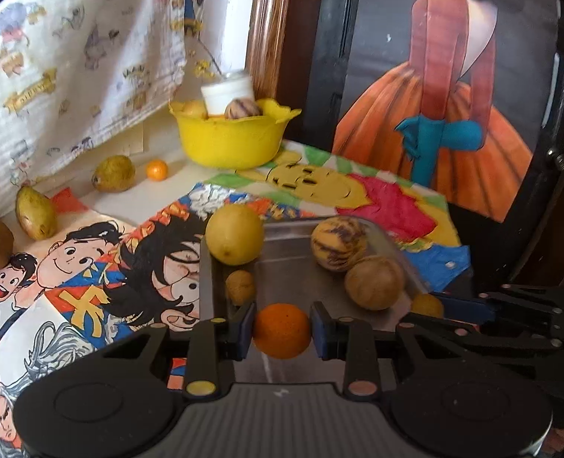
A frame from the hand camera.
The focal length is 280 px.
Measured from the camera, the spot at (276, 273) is 25.7 cm away.
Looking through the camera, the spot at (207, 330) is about 9.1 cm away.
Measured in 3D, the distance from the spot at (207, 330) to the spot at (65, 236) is 28.8 cm.
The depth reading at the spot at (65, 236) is 25.7 cm.
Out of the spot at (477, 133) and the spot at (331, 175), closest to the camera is the spot at (331, 175).
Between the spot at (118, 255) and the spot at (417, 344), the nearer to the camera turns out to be the spot at (417, 344).
